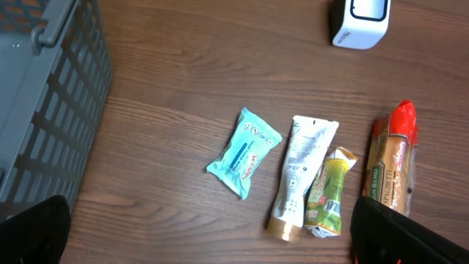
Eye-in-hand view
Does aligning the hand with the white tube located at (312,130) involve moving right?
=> Yes.
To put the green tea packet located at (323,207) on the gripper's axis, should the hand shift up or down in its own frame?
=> Down.
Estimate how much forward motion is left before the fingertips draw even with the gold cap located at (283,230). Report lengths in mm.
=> Approx. 206 millimetres.
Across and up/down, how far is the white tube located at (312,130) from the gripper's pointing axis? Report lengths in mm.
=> Right 184 millimetres and down 154 millimetres.
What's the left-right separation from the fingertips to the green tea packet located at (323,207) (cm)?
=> Right 17.6 centimetres.
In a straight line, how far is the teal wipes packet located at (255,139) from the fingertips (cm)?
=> Approx. 35.8 centimetres.
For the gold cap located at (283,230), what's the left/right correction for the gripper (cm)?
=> Right 11.3 centimetres.
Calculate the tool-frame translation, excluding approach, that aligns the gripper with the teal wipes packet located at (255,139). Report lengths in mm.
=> Right 82 millimetres and down 157 millimetres.
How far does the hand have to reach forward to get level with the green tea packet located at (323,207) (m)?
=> Approx. 0.229 metres.
